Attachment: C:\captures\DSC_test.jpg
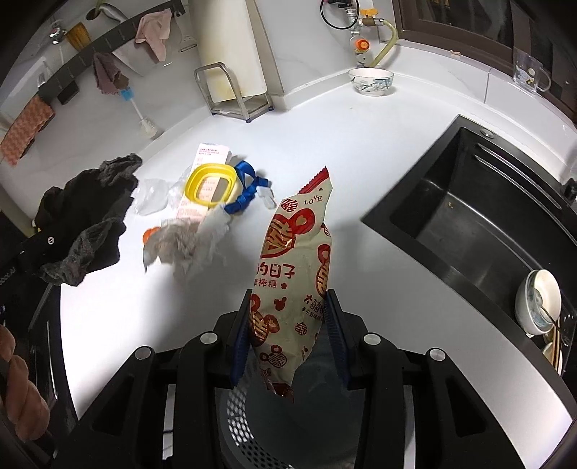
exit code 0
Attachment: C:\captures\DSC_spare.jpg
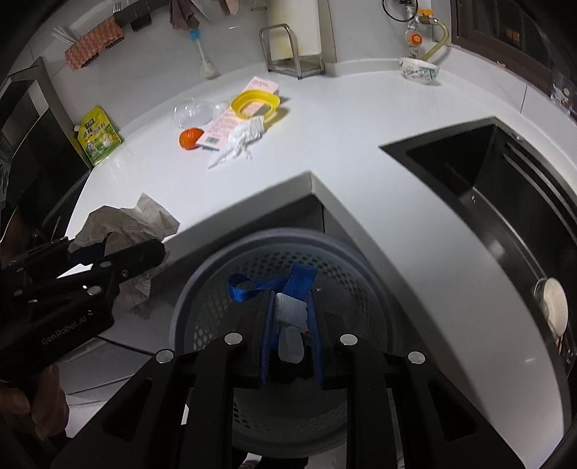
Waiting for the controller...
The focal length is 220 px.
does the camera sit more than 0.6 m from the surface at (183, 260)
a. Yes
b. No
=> b. No
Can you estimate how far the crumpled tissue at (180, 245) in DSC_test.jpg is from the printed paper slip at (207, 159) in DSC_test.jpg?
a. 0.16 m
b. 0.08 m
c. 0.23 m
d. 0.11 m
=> a. 0.16 m
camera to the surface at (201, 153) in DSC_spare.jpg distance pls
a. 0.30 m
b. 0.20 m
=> a. 0.30 m
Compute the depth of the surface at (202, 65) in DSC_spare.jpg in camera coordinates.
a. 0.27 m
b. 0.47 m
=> b. 0.47 m
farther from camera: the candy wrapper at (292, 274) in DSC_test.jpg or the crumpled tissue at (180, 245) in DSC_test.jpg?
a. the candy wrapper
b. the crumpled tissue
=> b. the crumpled tissue
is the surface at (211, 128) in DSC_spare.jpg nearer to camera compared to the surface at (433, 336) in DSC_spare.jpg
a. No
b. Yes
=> a. No
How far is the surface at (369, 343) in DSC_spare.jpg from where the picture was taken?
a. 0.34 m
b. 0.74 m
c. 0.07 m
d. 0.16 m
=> c. 0.07 m
